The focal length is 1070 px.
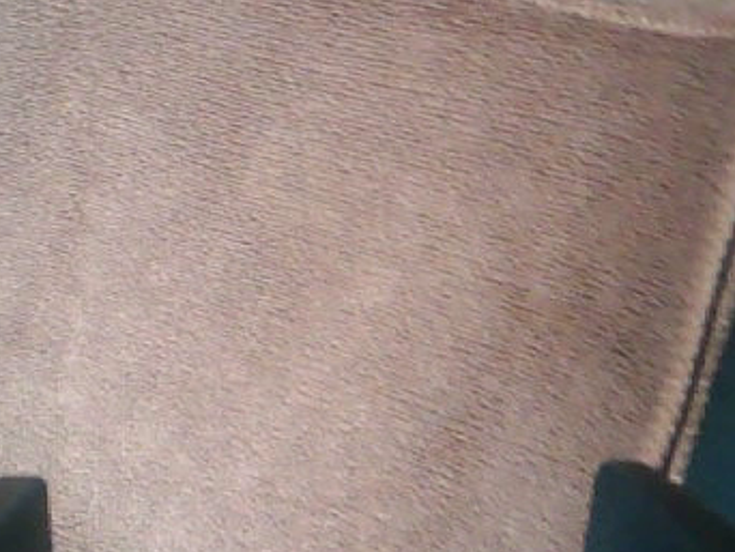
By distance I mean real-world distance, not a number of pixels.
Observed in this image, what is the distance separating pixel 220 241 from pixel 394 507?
73 millimetres

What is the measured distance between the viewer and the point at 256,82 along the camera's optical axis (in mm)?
244

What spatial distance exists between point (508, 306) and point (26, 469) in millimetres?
141

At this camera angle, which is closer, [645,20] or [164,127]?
[645,20]

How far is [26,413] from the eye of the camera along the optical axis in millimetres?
281

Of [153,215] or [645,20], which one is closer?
[645,20]

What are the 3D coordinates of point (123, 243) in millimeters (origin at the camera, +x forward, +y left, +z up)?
(264, 60, 8)

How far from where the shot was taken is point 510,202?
0.726ft

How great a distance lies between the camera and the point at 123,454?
0.268 metres

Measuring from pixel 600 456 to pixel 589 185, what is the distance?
0.177ft

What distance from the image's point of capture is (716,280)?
0.674 feet

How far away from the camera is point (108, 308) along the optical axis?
0.267m

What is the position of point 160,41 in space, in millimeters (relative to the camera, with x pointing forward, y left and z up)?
(255, 50, 56)

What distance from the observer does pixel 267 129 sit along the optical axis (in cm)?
24.4

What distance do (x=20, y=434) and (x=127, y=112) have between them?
92 millimetres

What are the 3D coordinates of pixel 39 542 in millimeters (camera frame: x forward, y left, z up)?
(113, 35, -28)

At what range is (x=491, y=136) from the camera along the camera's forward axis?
222mm

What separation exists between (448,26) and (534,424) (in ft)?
0.275

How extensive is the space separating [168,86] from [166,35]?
0.012 meters

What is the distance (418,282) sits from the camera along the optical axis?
23.1 centimetres
